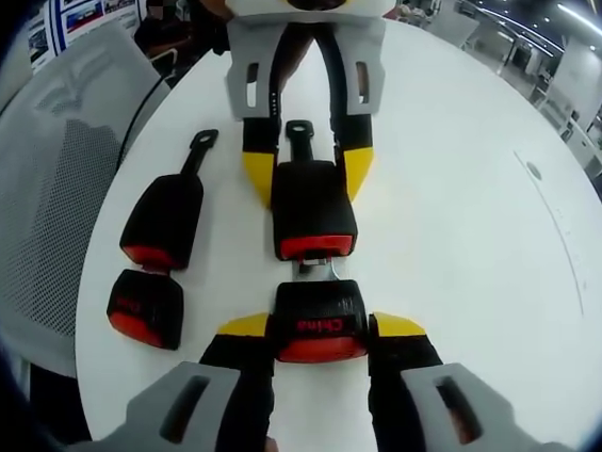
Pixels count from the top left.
Compute the depth of point (195, 307) in camera coordinates. Measure in centimetres. Digits only.
Answer: 13.7
How far is point (155, 374) from me, looking through this camera? Measure in centimetres. Digits only.
Answer: 10.7
Depth of point (173, 157) from the viewer? Measure in centimetres. Digits only.
Answer: 21.3
Given point (430, 134) and point (183, 296), return the one closer to the camera.
Answer: point (183, 296)
Distance of point (271, 161) from the lens? Measure in centimetres. Digits only.
Answer: 14.2
